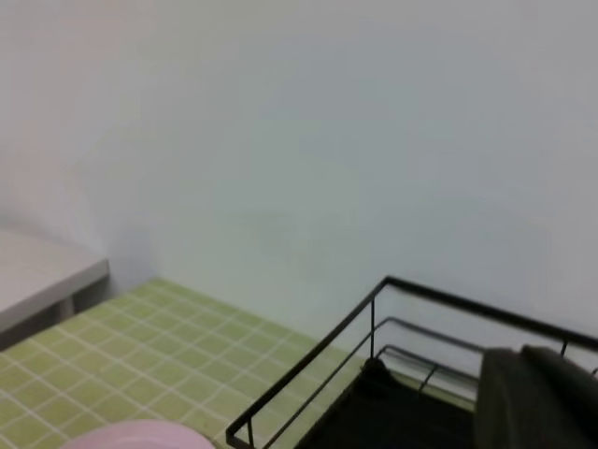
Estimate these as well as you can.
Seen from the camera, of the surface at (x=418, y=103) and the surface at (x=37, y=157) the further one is the surface at (x=37, y=157).
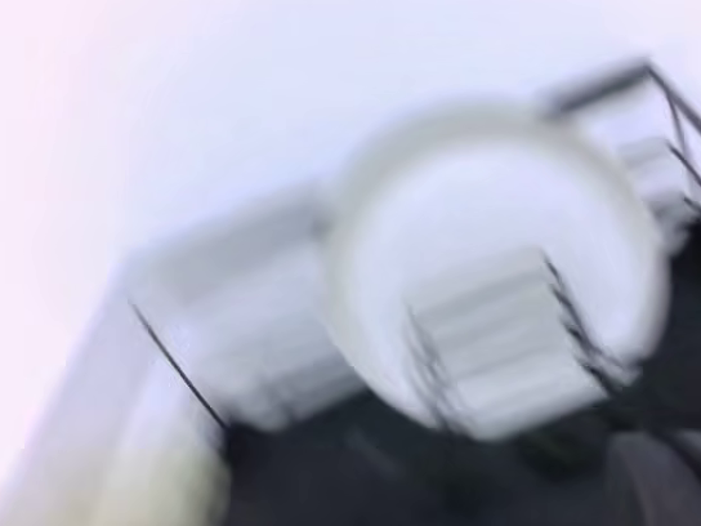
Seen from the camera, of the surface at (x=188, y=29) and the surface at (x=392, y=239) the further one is the surface at (x=188, y=29).
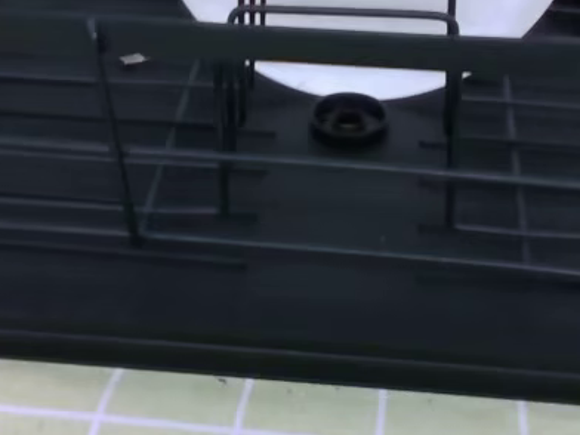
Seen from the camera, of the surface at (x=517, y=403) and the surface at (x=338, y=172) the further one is the surface at (x=338, y=172).
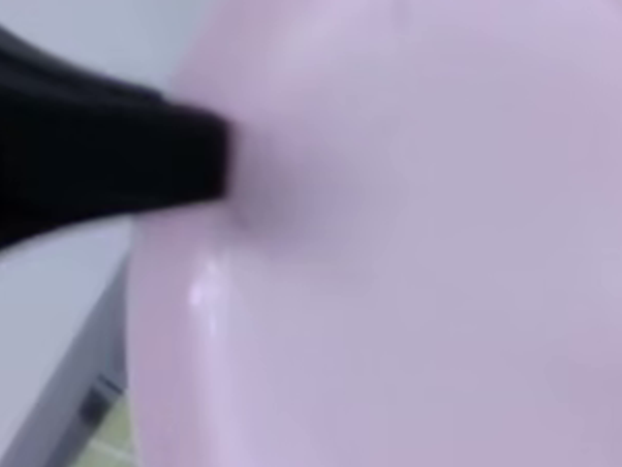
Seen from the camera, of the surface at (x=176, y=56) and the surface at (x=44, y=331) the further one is the surface at (x=176, y=56).
